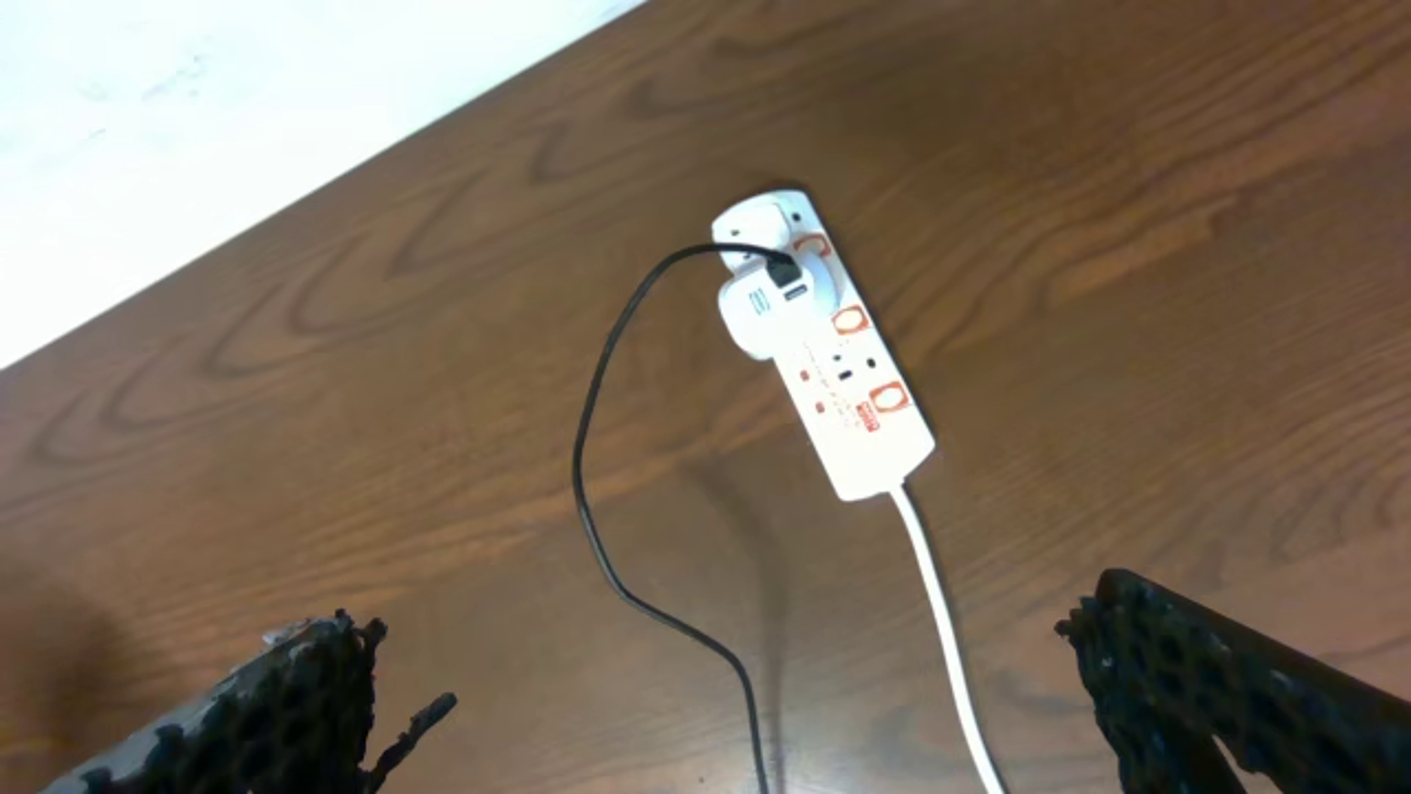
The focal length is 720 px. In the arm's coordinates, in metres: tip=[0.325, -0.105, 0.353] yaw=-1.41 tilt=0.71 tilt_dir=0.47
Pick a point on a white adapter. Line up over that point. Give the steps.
White adapter: pixel (796, 312)
Where the gripper would land: (850, 588)
Error right in the picture ≈ -0.022 m
Error up in the picture ≈ 0.161 m
Picture right, in the arm's axes = (cos(yaw), sin(yaw)) = (cos(-1.41), sin(-1.41)) = (0.160, -0.987)
Picture up, in the arm's axes = (-sin(yaw), cos(yaw)) = (0.987, 0.160)
Move = error right · picture right + error up · picture up = -0.022 · (0.160, -0.987) + 0.161 · (0.987, 0.160) = (0.155, 0.047) m
Target = tip + move = (0.325, -0.105) + (0.155, 0.047) = (0.480, -0.058) m
Distance to move = √(0.155² + 0.047²) = 0.162 m
Lined up to begin with (within 0.02 m)? 0.162 ≥ 0.02, so no
